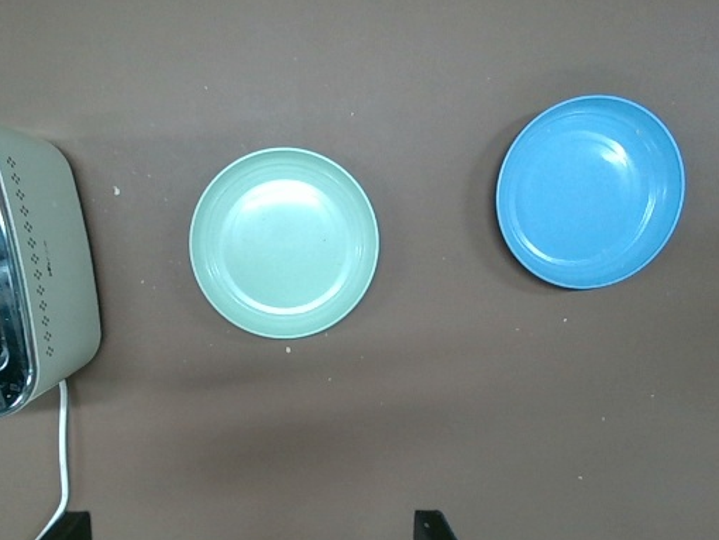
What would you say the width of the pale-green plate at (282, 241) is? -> around 8 inches
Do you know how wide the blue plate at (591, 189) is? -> around 8 inches
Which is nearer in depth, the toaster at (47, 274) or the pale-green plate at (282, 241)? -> the toaster
